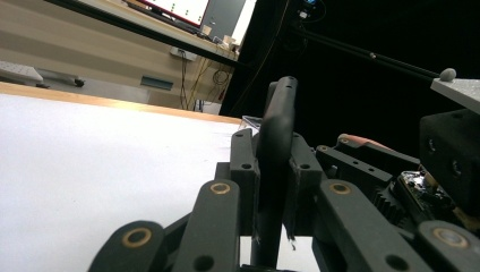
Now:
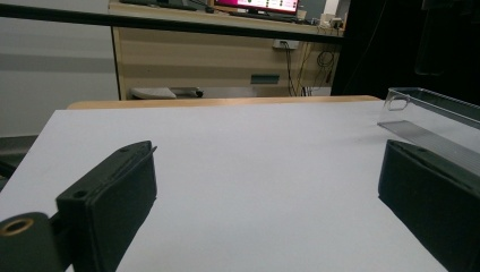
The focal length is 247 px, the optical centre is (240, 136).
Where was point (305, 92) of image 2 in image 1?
[197, 104]
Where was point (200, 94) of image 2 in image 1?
[81, 84]
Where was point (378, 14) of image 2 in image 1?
[267, 50]
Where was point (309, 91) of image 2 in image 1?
[201, 104]
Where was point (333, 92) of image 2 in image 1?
[221, 111]
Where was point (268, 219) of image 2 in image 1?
[36, 248]
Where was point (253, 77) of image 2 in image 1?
[143, 78]
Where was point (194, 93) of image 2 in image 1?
[72, 81]
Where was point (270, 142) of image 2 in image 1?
[100, 152]
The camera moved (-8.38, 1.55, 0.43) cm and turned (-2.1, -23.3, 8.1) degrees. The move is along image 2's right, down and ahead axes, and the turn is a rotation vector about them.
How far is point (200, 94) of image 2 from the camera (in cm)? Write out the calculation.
Same point in image 1: (81, 84)
Lens distortion: small
Without the rotation = (81, 84) rotated by (2.1, 23.3, -8.1) degrees = (193, 96)
Shift in x = 193 - 200 = -7 px, too small to triangulate
Depth ≈ 215.5 cm
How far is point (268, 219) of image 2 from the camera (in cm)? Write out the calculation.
Same point in image 1: (36, 248)
Lens distortion: small
Without the rotation = (36, 248) rotated by (2.1, 23.3, -8.1) degrees = (182, 233)
Shift in x = 182 - 268 = -86 px
Pixels from centre = 182 - 240 = -58 px
Depth = (focal length · move right - pixels from centre · move ahead) / shift = (247 · (-8.38) - (-58) · 0.43) / (-86) = (-2069.86 - (-24.94)) / (-86) = -2044.92 / (-86) = 23.8 cm
